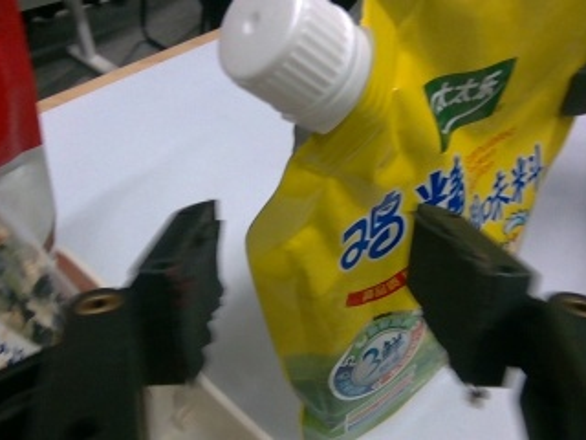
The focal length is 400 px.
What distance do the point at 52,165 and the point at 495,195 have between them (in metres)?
0.315

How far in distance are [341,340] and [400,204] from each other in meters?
0.049

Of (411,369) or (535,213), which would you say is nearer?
(411,369)

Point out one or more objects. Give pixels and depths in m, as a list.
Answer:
- white screw cap [293,57]: 0.085 m
- pouch [401,228]: 0.102 m

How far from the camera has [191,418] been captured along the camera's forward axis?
179 mm

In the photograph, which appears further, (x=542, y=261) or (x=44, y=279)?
(x=542, y=261)

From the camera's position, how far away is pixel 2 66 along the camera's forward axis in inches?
5.11

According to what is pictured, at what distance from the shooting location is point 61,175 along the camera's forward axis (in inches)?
11.95

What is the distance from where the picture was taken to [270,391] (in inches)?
8.17

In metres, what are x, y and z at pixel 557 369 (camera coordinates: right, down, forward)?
(0.041, 0.023, 0.063)

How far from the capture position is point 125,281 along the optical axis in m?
0.244

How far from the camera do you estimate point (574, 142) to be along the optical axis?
0.389 m

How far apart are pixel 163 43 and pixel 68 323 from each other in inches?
78.51

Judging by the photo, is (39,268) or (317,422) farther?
(317,422)

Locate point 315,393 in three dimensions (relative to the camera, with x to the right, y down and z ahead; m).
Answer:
(0.008, 0.059, 0.136)

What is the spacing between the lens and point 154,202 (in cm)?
29.2

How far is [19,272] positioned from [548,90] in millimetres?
179

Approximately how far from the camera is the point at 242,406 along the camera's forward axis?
0.660 feet
